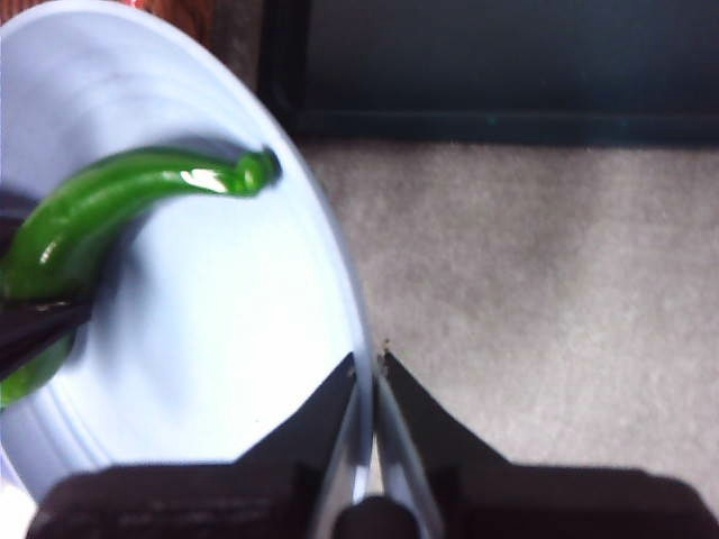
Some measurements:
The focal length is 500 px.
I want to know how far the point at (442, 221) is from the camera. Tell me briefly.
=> Roughly 22.5 cm from the viewpoint.
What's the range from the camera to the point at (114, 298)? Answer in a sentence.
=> The point at (114, 298) sits about 19.2 cm away.
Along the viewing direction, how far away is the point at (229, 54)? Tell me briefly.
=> 28.2 cm from the camera.
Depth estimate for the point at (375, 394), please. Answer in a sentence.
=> It's roughly 11.7 cm from the lens.
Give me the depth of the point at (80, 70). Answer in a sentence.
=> It's roughly 15.6 cm from the lens.
